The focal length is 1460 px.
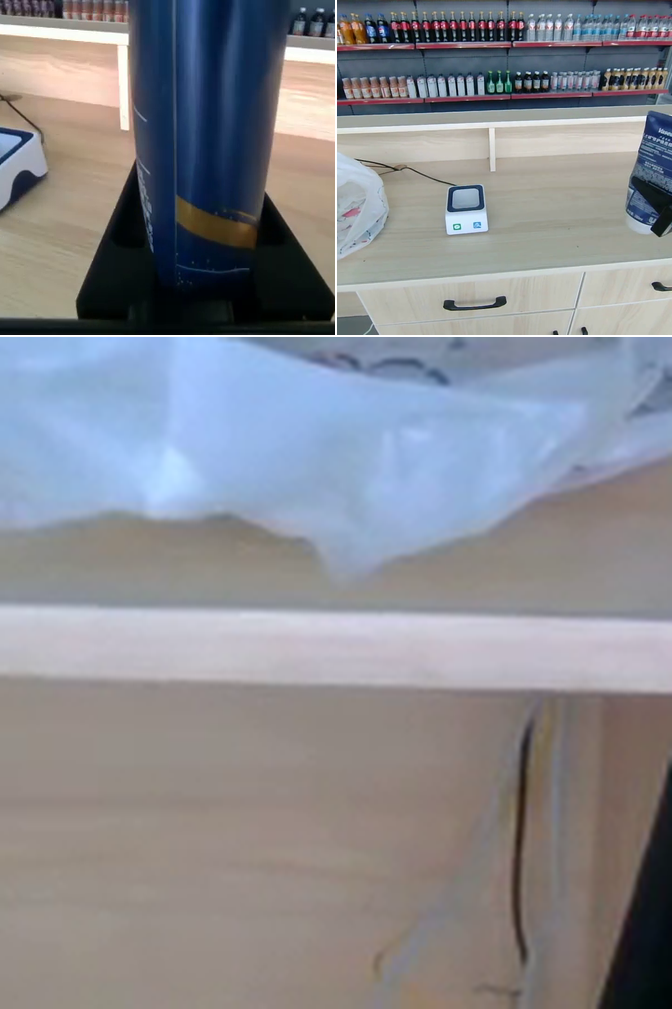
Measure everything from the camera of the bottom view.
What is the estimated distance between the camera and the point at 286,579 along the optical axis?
315mm

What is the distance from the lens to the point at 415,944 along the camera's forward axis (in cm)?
92.8

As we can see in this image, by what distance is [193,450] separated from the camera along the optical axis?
274 mm

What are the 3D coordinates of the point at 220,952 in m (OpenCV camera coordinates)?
(-0.074, 0.182, 0.949)

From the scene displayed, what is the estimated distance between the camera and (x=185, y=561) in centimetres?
32.0

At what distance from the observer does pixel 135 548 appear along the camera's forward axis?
327mm

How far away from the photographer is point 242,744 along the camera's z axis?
856mm

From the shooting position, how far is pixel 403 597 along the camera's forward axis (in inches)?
12.26

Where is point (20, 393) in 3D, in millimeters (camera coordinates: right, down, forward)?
(-54, -48, 278)

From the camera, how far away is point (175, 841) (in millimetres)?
901

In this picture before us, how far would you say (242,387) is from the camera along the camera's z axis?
0.876 ft

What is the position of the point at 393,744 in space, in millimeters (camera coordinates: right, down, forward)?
(33, 42, 844)
